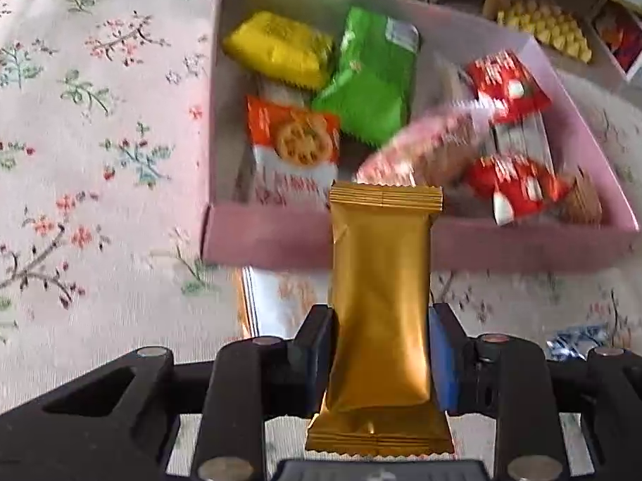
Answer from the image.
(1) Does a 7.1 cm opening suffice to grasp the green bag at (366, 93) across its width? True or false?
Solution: true
